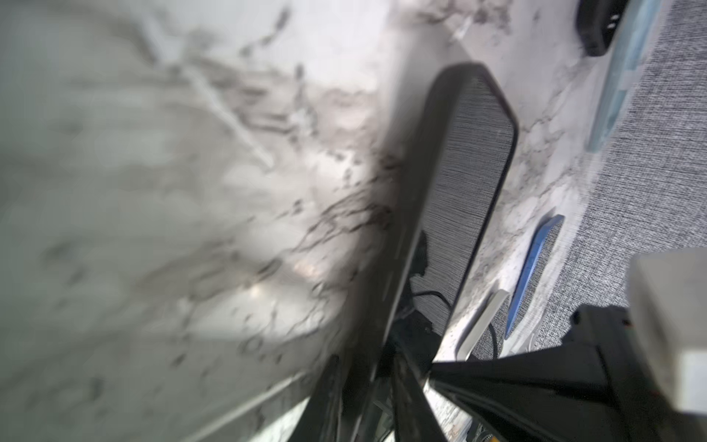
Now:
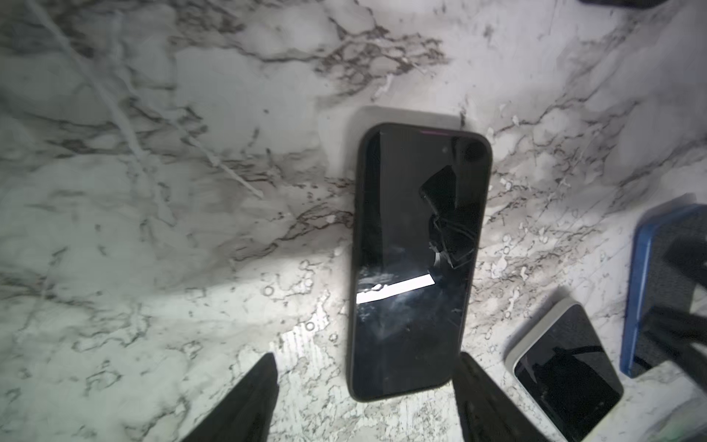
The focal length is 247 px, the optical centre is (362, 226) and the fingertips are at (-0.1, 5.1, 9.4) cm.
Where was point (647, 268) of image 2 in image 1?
[535, 261]
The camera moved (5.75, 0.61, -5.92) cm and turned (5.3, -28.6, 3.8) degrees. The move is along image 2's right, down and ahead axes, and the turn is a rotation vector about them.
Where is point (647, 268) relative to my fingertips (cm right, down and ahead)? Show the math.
In image 1: (535, 261)
Lens distortion: small
Corrected for the turn = (535, 261) rotated by (-5.3, 28.6, -3.8) degrees = (878, 298)
Disparity in x = 878 − 647 = 231 px
Pixels from centre = 878 − 362 = 516 px
Depth = (focal length × move right − pixels from centre × move ahead) / disparity = (247 × 5.75 − 516 × (-5.92)) / 231 = (1420.25 − (-3054.72)) / 231 = 4474.97 / 231 = 19.4 cm
Right of the camera ≈ 22.4 cm
Down from the camera ≈ 3.1 cm
From the fingertips = (right, down, depth) − fingertips = (22.4, 3.1, 19.4) − (-0.1, 5.1, 9.4) = (22.5, -2.0, 10.0) cm
Between the fingers? no
